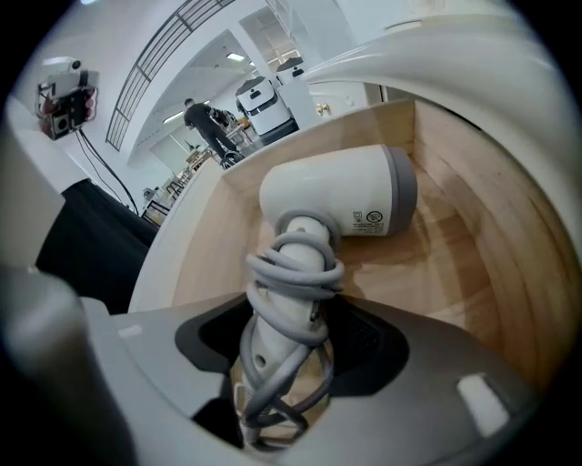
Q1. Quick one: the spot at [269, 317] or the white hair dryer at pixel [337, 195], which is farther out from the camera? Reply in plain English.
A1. The farther one is the white hair dryer at pixel [337, 195].

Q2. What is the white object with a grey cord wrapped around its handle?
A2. A hair dryer

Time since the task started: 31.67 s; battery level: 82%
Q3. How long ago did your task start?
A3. 31.67 s

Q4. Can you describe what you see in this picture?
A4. A gripper is at a white hair dryer with its grey cord wound around the handle, in an open wooden drawer, with a person and equipment in a bright room behind.

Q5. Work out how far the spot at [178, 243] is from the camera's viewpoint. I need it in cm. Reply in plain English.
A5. Looks like 11.2 cm.

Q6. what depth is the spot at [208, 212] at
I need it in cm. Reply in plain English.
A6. About 14.9 cm.

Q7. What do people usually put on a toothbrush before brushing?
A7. Toothpaste

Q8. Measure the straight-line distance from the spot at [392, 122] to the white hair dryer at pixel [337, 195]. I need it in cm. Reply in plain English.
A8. Close to 13.1 cm.

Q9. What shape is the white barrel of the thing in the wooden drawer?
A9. Cylindrical

